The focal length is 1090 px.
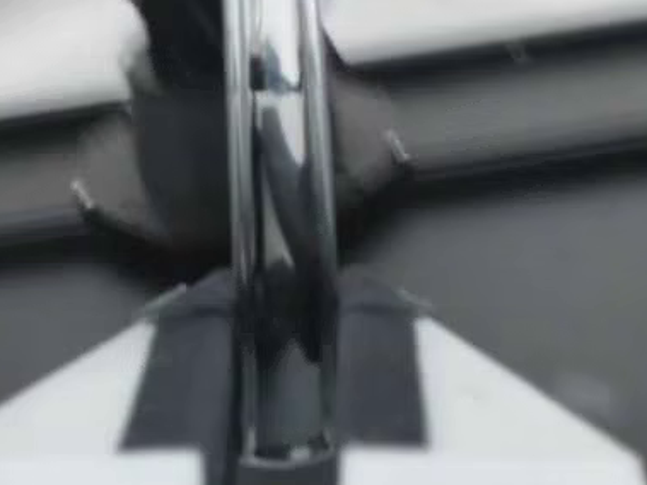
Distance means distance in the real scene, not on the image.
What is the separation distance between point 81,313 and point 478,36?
40.6cm

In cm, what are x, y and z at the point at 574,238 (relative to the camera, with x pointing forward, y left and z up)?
(60.7, -13.8, 0.2)

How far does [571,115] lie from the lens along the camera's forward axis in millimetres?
738

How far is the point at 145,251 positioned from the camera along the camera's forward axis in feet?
2.082

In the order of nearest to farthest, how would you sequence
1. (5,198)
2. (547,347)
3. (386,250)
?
1. (547,347)
2. (386,250)
3. (5,198)

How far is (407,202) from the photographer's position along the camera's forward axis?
65.9cm

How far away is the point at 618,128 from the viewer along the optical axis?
691 millimetres

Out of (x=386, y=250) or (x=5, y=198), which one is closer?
(x=386, y=250)

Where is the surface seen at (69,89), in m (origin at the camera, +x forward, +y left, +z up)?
(0.836, 0.195, 0.117)

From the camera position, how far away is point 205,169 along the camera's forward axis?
24.11 inches

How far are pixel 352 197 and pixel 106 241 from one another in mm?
150

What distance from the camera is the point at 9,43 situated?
0.831 metres

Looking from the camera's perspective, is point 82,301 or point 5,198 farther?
point 5,198

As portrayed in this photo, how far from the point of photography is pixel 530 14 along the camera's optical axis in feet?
2.851

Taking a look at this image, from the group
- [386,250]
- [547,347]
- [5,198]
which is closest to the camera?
[547,347]

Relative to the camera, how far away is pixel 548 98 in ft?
2.500

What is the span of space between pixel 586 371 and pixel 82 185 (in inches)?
12.72

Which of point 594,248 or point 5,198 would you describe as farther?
point 5,198

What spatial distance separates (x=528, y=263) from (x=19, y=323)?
27.9cm

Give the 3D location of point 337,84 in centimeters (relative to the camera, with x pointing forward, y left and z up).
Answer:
(76.3, -0.9, 10.9)

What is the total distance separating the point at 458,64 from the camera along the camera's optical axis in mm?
817

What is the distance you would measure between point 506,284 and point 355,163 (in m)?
0.126

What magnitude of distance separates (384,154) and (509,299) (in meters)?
0.137
